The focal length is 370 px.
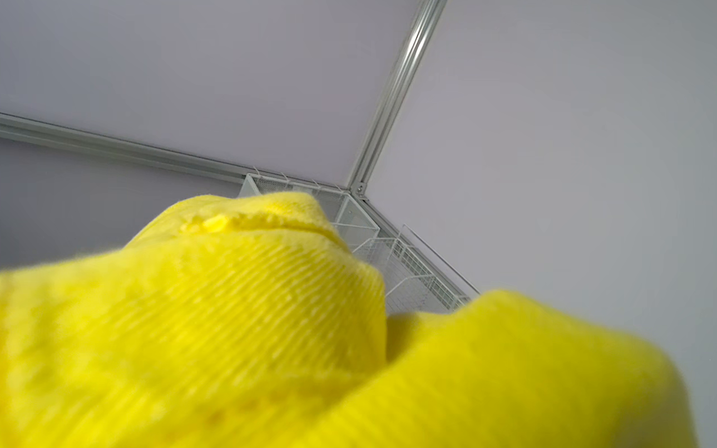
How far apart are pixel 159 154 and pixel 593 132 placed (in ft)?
2.425

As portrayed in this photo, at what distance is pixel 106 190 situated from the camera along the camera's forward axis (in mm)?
664

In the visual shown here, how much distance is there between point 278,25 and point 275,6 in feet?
0.105

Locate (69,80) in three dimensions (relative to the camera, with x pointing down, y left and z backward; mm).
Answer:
(-209, 447, -560)

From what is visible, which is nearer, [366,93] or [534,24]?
[534,24]

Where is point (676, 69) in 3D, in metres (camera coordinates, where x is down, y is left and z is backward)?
(-0.206, -0.453, -0.518)

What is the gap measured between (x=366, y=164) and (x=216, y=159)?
364 millimetres

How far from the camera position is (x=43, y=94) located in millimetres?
550

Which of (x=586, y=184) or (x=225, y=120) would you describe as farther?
(x=225, y=120)

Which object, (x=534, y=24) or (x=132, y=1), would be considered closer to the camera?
(x=132, y=1)

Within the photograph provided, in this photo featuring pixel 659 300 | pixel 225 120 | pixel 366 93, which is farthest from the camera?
pixel 366 93

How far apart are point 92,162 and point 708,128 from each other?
93.2 cm

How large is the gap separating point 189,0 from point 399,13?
45.0 cm

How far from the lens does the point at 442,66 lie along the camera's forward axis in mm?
818

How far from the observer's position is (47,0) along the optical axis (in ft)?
1.660

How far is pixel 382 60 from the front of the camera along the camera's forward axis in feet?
2.805

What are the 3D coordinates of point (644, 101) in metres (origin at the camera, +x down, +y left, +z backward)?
(-0.171, -0.424, -0.542)

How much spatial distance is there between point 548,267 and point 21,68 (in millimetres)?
852

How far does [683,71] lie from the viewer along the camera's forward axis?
51.3 cm

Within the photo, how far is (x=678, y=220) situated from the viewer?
507mm

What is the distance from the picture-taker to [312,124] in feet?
2.720

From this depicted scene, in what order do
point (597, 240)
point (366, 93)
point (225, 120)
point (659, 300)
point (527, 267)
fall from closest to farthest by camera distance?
point (659, 300) < point (597, 240) < point (527, 267) < point (225, 120) < point (366, 93)

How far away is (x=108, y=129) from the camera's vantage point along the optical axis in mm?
617
